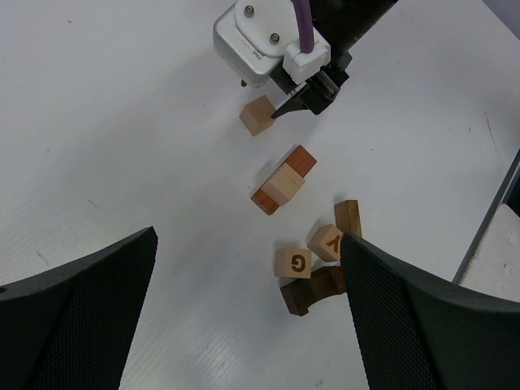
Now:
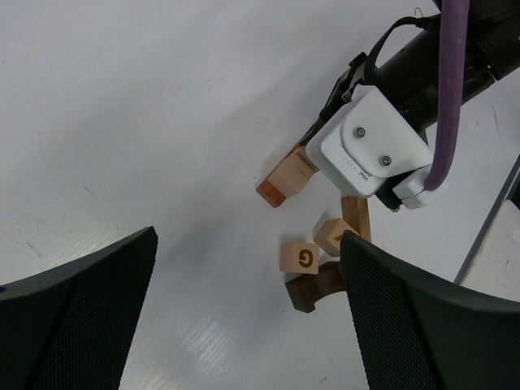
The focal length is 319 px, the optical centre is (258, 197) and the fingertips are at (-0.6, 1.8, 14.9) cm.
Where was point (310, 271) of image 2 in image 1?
[303, 276]
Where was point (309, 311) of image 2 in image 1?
[302, 314]
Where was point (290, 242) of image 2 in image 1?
[284, 248]
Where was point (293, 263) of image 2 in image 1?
[286, 268]
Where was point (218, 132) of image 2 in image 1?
[214, 144]
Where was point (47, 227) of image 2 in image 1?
[54, 237]
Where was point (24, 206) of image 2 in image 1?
[34, 218]
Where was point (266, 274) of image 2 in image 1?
[261, 279]
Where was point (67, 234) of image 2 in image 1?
[73, 243]
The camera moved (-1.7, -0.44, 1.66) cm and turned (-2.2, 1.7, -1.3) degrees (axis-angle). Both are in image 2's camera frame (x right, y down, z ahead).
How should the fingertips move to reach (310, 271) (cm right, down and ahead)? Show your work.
Same point in image 1: (303, 276)
Lens distortion: small
Without the rotation = (303, 276) rotated by (2.2, -1.7, 1.3) degrees = (291, 264)
Parallax in x = 291 - 310 = -19 px
Pixels from centre = 291 - 258 = 33 px
Depth = (focal length * move right - pixels from centre * move ahead) / parallax = (319 * (-1.7) - 33 * 1.66) / (-19) = (-542.3 - 54.78) / (-19) = -597.08 / (-19) = 31.4 cm
Right of the camera = (x - centre x) * depth / focal length = (310 - 258) * 31.4 / 319 = 5.1 cm
Down from the camera = (y - centre y) * depth / focal length = (271 - 197) * 31.4 / 319 = 7.3 cm
Offset = (right, down, depth) - fingertips = (5.1, 7.3, 31.4) - (-0.6, 1.8, 14.9) = (5.7, 5.5, 16.5) cm
Is that point where the fingertips would close? no
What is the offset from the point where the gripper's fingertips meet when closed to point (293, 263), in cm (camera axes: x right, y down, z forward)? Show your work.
Same point in image 1: (286, 268)
Lens distortion: small
Without the rotation = (286, 268) rotated by (2.2, -1.7, 1.3) degrees = (275, 256)
Parallax in x = 275 - 293 = -18 px
Pixels from centre = 275 - 258 = 17 px
Depth = (focal length * move right - pixels from centre * move ahead) / parallax = (319 * (-1.7) - 17 * 1.66) / (-18) = (-542.3 - 28.22) / (-18) = -570.52 / (-18) = 31.7 cm
Right of the camera = (x - centre x) * depth / focal length = (293 - 258) * 31.7 / 319 = 3.5 cm
Down from the camera = (y - centre y) * depth / focal length = (263 - 197) * 31.7 / 319 = 6.6 cm
Offset = (right, down, depth) - fingertips = (3.5, 6.6, 31.7) - (-0.6, 1.8, 14.9) = (4.1, 4.8, 16.8) cm
Is that point where the fingertips would close? no
